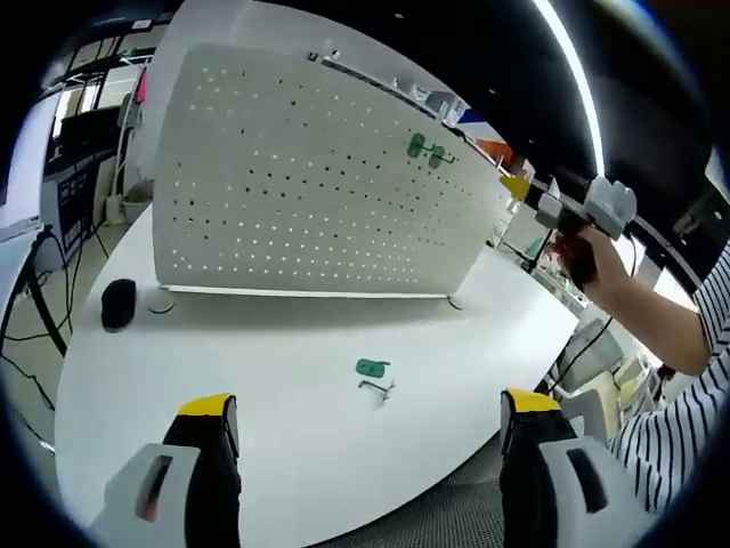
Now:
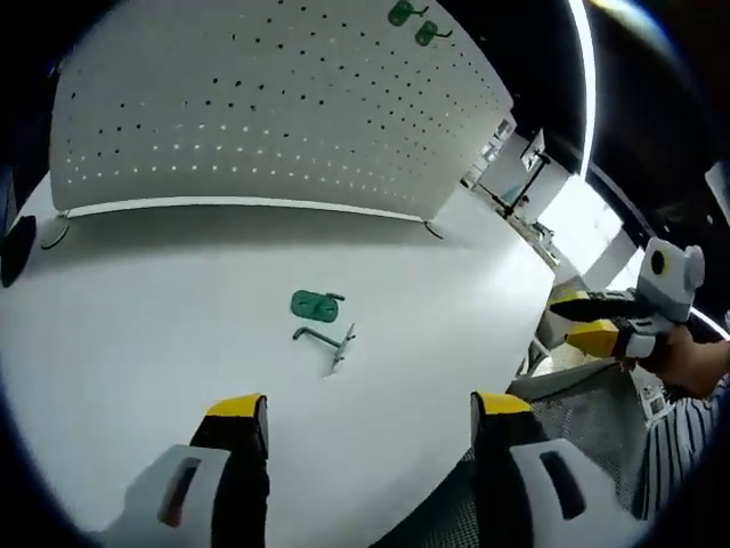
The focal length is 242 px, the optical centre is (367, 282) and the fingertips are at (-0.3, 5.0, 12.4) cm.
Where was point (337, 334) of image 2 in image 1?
[385, 384]
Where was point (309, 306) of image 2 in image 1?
[367, 368]
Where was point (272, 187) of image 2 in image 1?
[323, 285]
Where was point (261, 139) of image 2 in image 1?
[313, 253]
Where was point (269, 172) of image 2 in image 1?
[320, 275]
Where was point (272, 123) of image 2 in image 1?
[320, 242]
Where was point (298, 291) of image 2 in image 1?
[360, 359]
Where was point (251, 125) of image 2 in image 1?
[305, 243]
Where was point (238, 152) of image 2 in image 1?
[297, 262]
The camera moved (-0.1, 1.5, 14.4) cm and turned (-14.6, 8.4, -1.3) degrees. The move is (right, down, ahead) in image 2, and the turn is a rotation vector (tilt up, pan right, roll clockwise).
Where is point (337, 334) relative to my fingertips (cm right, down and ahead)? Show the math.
Same point in image 1: (385, 384)
Lens distortion: too large to triangulate
Estimated depth ≈ 21.6 cm
Right of the camera ≈ -2.7 cm
Down from the camera ≈ 4.8 cm
Offset = (right, down, depth) - fingertips = (-2.7, 4.8, 21.6) - (-0.3, 5.0, 12.4) = (-2.4, -0.2, 9.2) cm
If I closed now, would that point be between the fingertips? no
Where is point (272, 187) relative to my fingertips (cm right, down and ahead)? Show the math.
Same point in image 1: (323, 285)
Lens distortion: too large to triangulate
Estimated depth ≈ 28.6 cm
Right of the camera ≈ -12.6 cm
Down from the camera ≈ -12.6 cm
Offset = (right, down, depth) - fingertips = (-12.6, -12.6, 28.6) - (-0.3, 5.0, 12.4) = (-12.3, -17.6, 16.2) cm
If I closed now, would that point be between the fingertips? no
